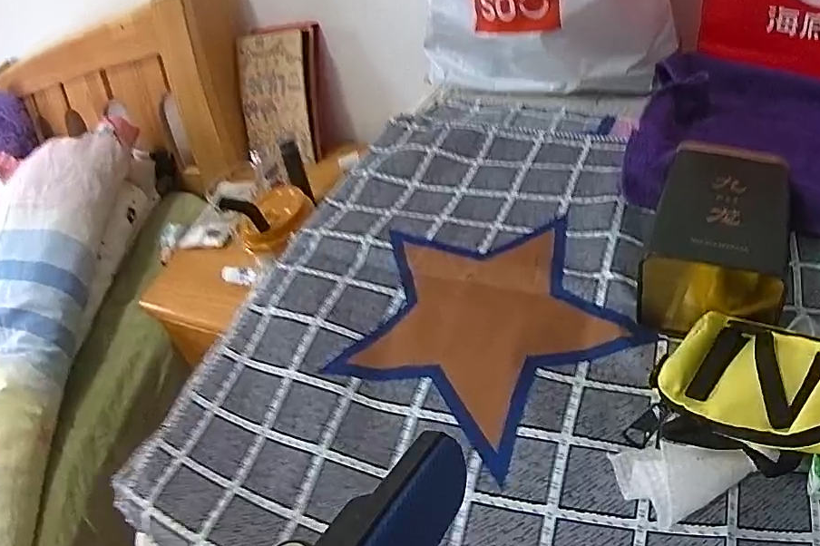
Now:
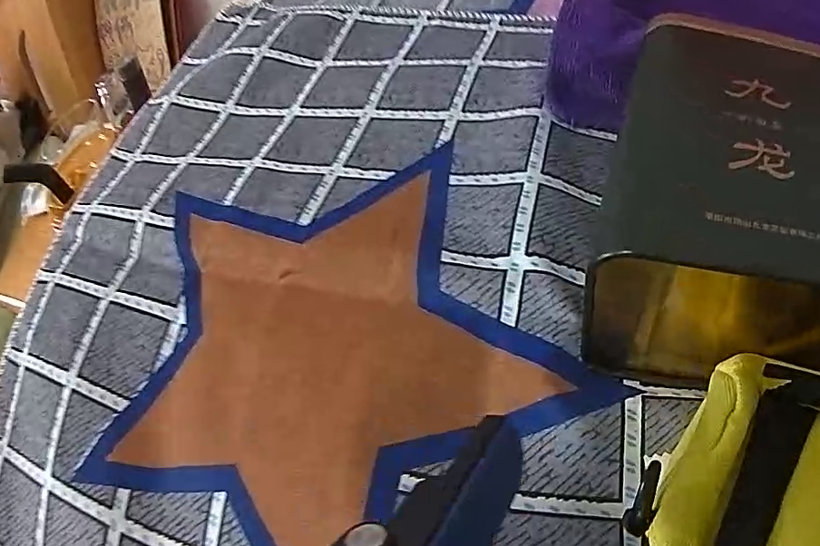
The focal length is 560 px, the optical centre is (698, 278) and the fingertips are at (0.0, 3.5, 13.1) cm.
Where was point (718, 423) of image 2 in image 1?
[697, 336]
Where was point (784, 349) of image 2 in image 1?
[740, 313]
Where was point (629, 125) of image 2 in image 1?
[662, 203]
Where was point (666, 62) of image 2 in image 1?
[683, 169]
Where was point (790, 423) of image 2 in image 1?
[735, 340]
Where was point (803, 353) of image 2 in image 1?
[751, 316]
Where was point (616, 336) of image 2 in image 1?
[656, 312]
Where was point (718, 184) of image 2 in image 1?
[700, 226]
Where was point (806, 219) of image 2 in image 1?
[741, 241]
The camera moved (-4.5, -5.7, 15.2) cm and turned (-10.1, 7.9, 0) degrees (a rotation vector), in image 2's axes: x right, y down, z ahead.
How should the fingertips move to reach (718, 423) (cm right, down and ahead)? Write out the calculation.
In image 1: (697, 336)
Lens distortion: small
Without the rotation = (697, 336) rotated by (10.1, -7.9, 0) degrees = (619, 237)
Disparity in y = 237 − 423 = -186 px
Pixels from centre = 237 − 278 = -41 px
Depth = (focal length × move down − pixels from centre × move ahead) / disparity = (560 × (-5.7) − (-41) × 15.2) / (-186) = (-3192 − (-623.2)) / (-186) = -2568.8 / (-186) = 13.8 cm
Right of the camera = (x − centre x) × depth / focal length = (718 − 698) × 13.8 / 560 = 0.5 cm
Down from the camera = (y − centre y) × depth / focal length = (423 − 278) × 13.8 / 560 = 3.6 cm
From the fingertips = (right, down, depth) − fingertips = (0.5, 3.6, 13.8) − (0.0, 3.5, 13.1) = (0.5, 0.1, 0.7) cm
If I closed now, would that point be between the fingertips? maybe
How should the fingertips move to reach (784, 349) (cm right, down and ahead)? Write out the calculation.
In image 1: (740, 313)
Lens distortion: small
Without the rotation = (740, 313) rotated by (10.1, -7.9, 0) degrees = (662, 214)
Disparity in y = 214 − 349 = -135 px
Pixels from centre = 214 − 278 = -64 px
Depth = (focal length × move down − pixels from centre × move ahead) / disparity = (560 × (-5.7) − (-64) × 15.2) / (-135) = (-3192 − (-972.8)) / (-135) = -2219.2 / (-135) = 16.4 cm
Right of the camera = (x − centre x) × depth / focal length = (784 − 698) × 16.4 / 560 = 2.5 cm
Down from the camera = (y − centre y) × depth / focal length = (349 − 278) × 16.4 / 560 = 2.1 cm
From the fingertips = (right, down, depth) − fingertips = (2.5, 2.1, 16.4) − (0.0, 3.5, 13.1) = (2.5, -1.4, 3.3) cm
If I closed now, would that point be between the fingertips? no
